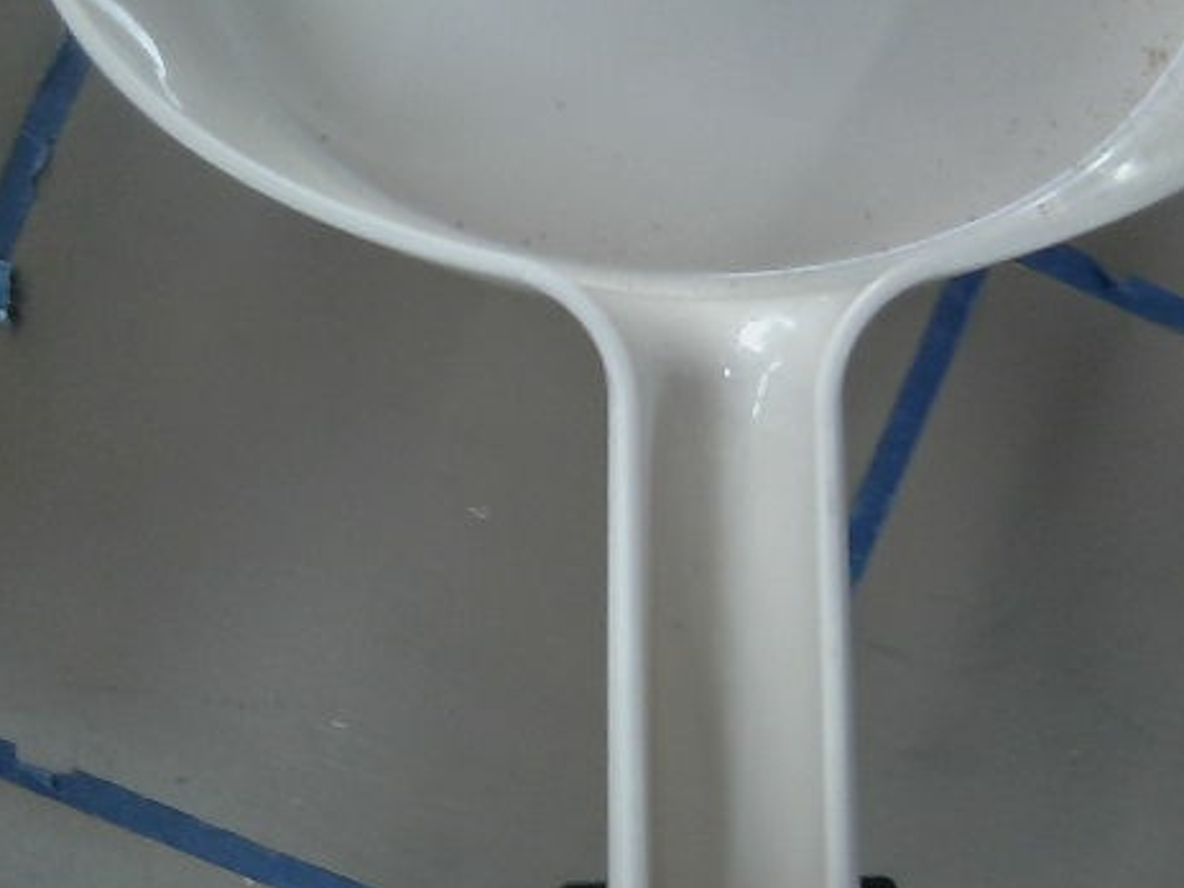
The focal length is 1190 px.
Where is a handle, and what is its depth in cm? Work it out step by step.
Location: (733, 830)
Edges: (611, 718), (845, 715)
Size in pixels = √((845 − 611)² + (718 − 715)²) = 234 px
Physical size ≈ 2.7 cm
Distance = focal length × physical size ÷ size in pixels = 1190 × 2.7 ÷ 234 = 13.7 cm
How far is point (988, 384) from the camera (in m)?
0.31
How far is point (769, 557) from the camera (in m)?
0.14
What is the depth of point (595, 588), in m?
0.31
